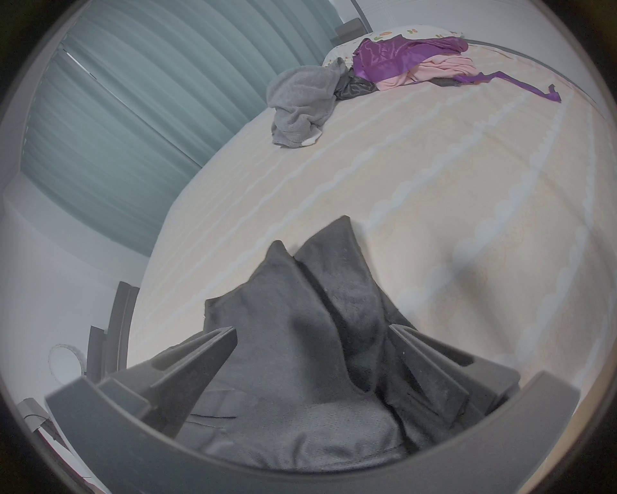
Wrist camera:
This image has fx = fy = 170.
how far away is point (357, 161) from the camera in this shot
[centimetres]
The depth is 18.9 centimetres.

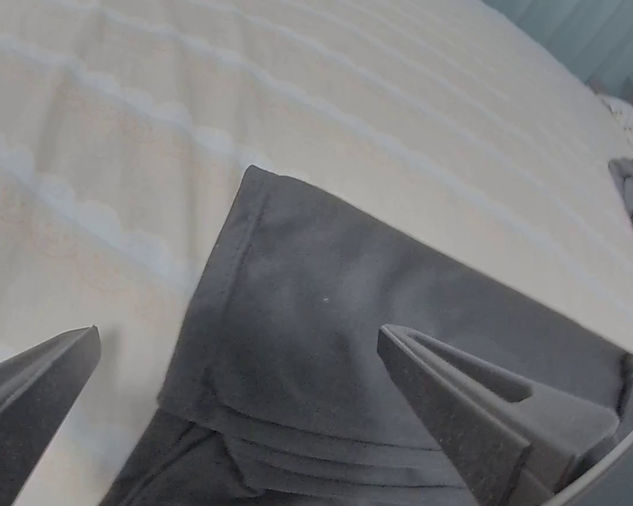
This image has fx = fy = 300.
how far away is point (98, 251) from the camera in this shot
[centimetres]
The depth is 11.4 centimetres.

